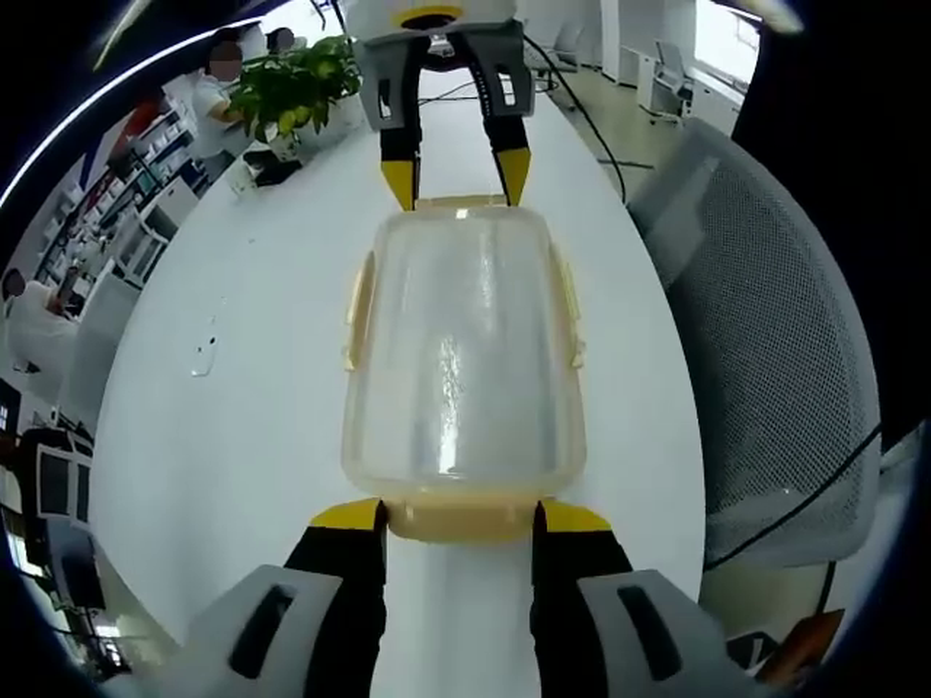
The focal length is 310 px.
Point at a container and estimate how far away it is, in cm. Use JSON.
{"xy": [463, 418], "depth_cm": 13.3}
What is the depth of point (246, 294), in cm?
37.0
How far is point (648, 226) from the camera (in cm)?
32.7
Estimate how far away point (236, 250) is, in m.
0.44
